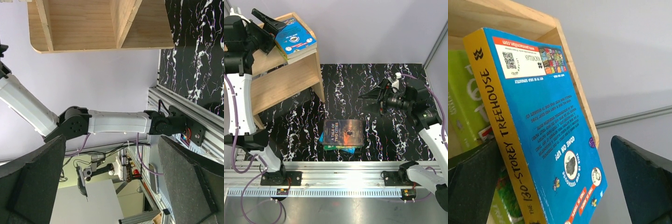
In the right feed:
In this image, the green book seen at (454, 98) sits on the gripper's left.
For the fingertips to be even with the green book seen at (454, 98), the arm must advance 1.2 centimeters.
